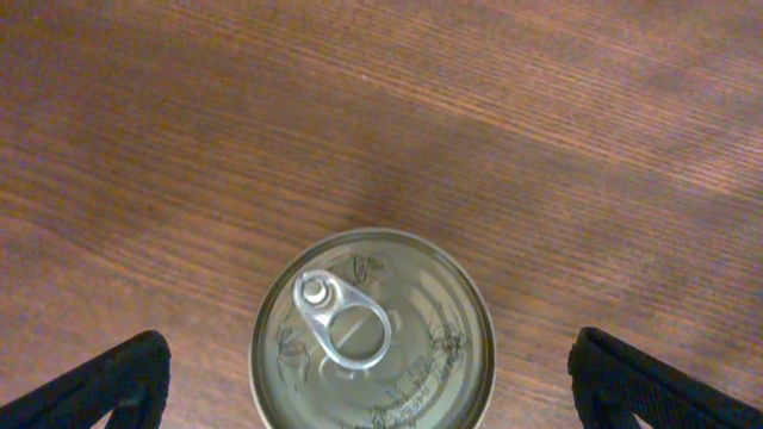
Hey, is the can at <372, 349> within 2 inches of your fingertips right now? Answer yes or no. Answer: yes
